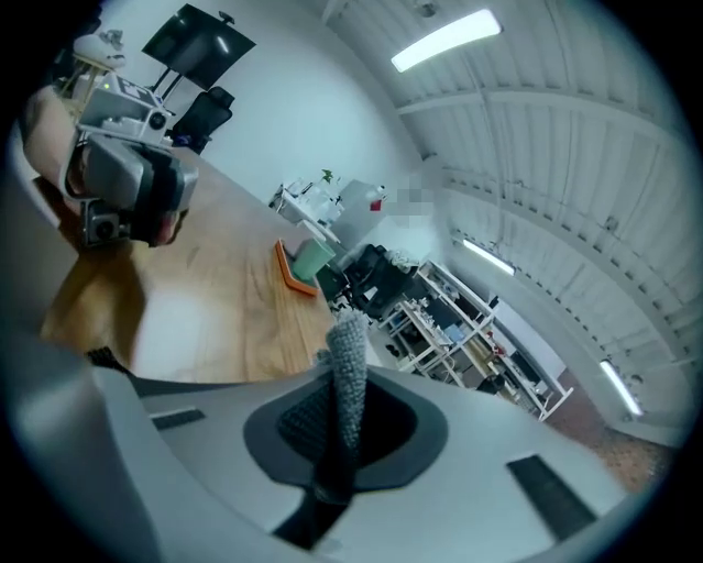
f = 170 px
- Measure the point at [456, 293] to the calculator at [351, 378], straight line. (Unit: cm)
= not in this picture
- Give the pixel coordinates of the cloth.
= [350, 362]
